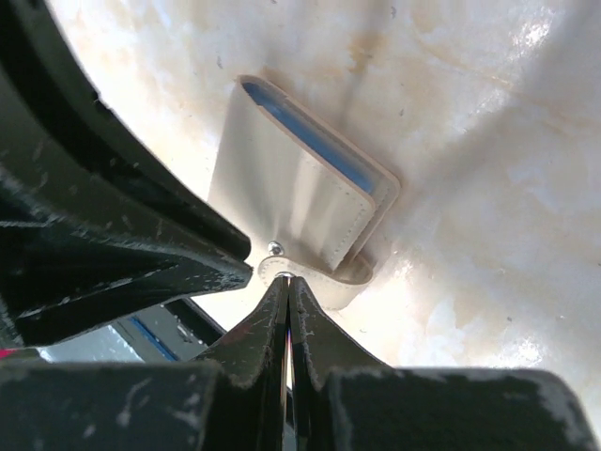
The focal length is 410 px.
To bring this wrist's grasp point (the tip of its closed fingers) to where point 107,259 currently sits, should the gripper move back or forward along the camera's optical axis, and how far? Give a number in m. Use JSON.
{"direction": "back", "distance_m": 0.026}

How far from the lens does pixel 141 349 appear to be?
39.9 centimetres

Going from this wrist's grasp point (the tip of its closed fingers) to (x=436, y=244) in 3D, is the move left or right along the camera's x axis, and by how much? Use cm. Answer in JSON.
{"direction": "right", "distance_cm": 5.4}

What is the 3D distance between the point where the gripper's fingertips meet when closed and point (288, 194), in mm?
35

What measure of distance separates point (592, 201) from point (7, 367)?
0.133 m

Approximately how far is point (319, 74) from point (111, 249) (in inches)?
3.67

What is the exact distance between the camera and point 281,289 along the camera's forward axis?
127 millimetres

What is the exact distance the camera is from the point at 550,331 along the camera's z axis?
135 mm

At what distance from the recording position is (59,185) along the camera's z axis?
0.090 m

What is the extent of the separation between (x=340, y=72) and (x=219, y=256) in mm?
77

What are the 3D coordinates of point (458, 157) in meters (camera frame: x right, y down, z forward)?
(0.051, -0.022, 0.130)

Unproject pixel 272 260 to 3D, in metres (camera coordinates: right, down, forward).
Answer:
(-0.011, 0.015, 0.170)

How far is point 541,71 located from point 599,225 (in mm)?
46

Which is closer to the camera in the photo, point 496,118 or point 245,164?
point 496,118

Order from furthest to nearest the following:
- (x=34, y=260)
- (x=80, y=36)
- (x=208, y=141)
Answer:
(x=80, y=36) → (x=208, y=141) → (x=34, y=260)

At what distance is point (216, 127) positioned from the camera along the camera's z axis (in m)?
0.197

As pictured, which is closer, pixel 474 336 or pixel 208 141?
pixel 474 336

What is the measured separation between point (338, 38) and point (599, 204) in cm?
9.5

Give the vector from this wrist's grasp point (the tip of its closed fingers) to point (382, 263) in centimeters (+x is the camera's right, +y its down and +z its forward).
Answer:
(3.8, -0.6, 2.0)

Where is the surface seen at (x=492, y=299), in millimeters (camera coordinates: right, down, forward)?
(69, 26, 144)

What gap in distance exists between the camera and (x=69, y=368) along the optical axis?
0.033 metres

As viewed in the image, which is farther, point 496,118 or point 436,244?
point 436,244

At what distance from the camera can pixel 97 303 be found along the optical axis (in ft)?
0.450

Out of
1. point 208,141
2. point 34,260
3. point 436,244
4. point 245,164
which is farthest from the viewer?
point 208,141

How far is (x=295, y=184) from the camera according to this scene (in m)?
0.154

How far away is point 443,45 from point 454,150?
0.032 metres

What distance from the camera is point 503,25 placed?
10.7 cm
